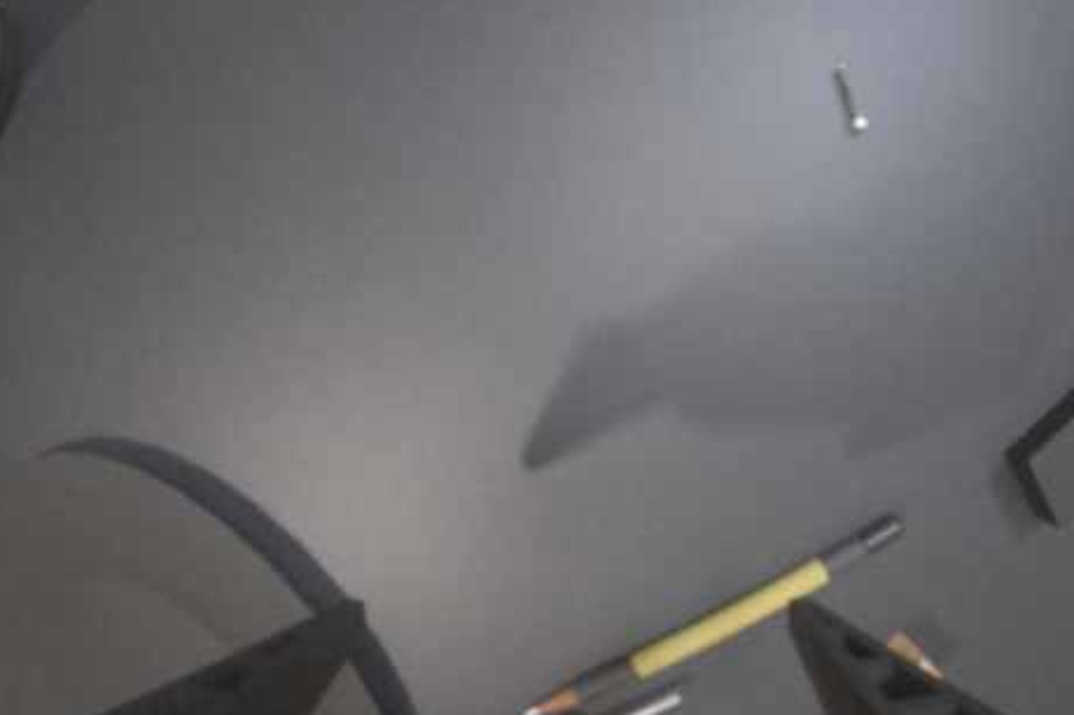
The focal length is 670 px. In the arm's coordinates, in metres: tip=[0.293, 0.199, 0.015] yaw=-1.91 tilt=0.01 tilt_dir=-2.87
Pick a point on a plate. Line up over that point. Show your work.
Plate: at (150, 611)
Spot straight below the gripper: (586, 523)
Offset right in the picture ≈ -0.185 m
Offset up in the picture ≈ -0.044 m
Picture right, in the arm's axes = (cos(yaw), sin(yaw)) = (cos(-1.91), sin(-1.91)) = (-0.333, -0.943)
Picture up, in the arm's axes = (-sin(yaw), cos(yaw)) = (0.943, -0.333)
Move = offset right × picture right + offset up × picture up = -0.185 × (-0.333, -0.943) + (-0.044) × (0.943, -0.333) = (0.020, 0.189) m
Target = tip + move = (0.293, 0.199) + (0.020, 0.189) = (0.313, 0.388) m
Length of the move = √(0.020² + 0.189²) = 0.190 m
Lined up before the move (within 0.02 m)? 0.190 ≥ 0.02, so no
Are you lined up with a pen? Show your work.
Pen: at (727, 618)
Spot straight below the gripper: (586, 523)
Offset right in the picture ≈ 0.047 m
Offset up in the picture ≈ -0.033 m
Picture right, in the arm's axes = (cos(yaw), sin(yaw)) = (cos(-1.91), sin(-1.91)) = (-0.333, -0.943)
Picture up, in the arm's axes = (-sin(yaw), cos(yaw)) = (0.943, -0.333)
Move = offset right × picture right + offset up × picture up = 0.047 × (-0.333, -0.943) + (-0.033) × (0.943, -0.333) = (-0.047, -0.033) m
Target = tip + move = (0.293, 0.199) + (-0.047, -0.033) = (0.246, 0.166) m
Length of the move = √((-0.047)² + (-0.033)²) = 0.057 m
Lined up (within 0.02 m)? 0.057 ≥ 0.02, so no
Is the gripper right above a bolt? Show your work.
Bolt: at (851, 99)
Spot straight below the gripper: (586, 523)
Offset right in the picture ≈ 0.092 m
Offset up in the picture ≈ 0.141 m
Picture right, in the arm's axes = (cos(yaw), sin(yaw)) = (cos(-1.91), sin(-1.91)) = (-0.333, -0.943)
Picture up, in the arm's axes = (-sin(yaw), cos(yaw)) = (0.943, -0.333)
Move = offset right × picture right + offset up × picture up = 0.092 × (-0.333, -0.943) + 0.141 × (0.943, -0.333) = (0.102, -0.134) m
Target = tip + move = (0.293, 0.199) + (0.102, -0.134) = (0.395, 0.065) m
Length of the move = √(0.102² + (-0.134)²) = 0.168 m
Lined up (within 0.02 m)? 0.168 ≥ 0.02, so no
